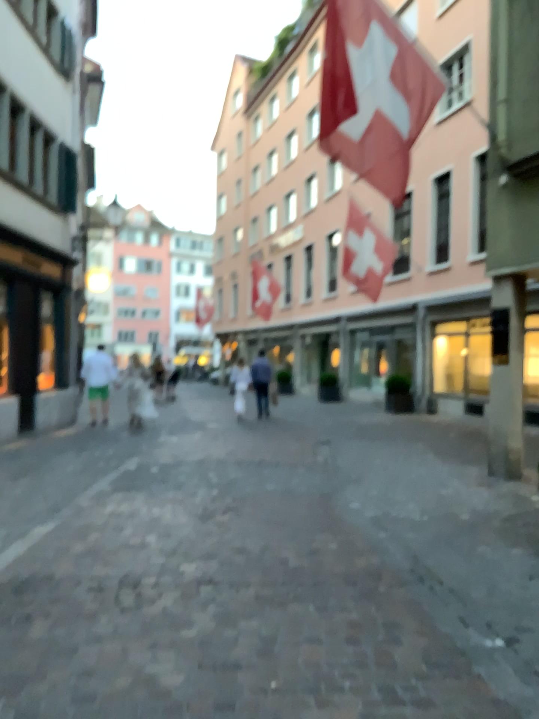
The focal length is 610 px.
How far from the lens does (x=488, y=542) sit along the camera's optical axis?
4.58 meters

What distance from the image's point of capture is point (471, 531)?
484 centimetres

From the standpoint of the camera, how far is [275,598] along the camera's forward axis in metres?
3.38

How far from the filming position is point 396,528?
16.0ft

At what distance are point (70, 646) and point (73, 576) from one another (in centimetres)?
94

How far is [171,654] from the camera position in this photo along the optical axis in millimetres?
2707

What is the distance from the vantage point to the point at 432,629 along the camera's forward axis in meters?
3.10

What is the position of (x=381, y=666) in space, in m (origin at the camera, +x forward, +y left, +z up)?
(2.69, -0.50, -1.39)

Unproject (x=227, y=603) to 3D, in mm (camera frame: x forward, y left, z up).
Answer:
(3279, 221, -1358)

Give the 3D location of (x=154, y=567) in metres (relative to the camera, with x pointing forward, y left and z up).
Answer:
(3.82, 0.72, -1.35)

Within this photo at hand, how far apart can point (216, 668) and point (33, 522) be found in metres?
2.68

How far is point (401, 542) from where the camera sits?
455cm

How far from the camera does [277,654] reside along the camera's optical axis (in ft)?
8.95

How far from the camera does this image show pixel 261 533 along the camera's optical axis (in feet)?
15.1
